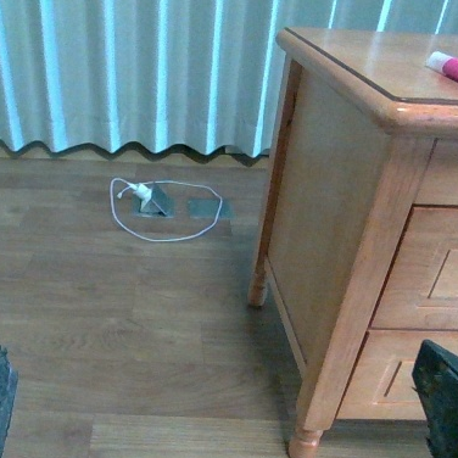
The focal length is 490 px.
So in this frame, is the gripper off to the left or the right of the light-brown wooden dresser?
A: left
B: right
A
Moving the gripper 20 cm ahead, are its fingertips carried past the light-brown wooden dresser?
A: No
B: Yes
A
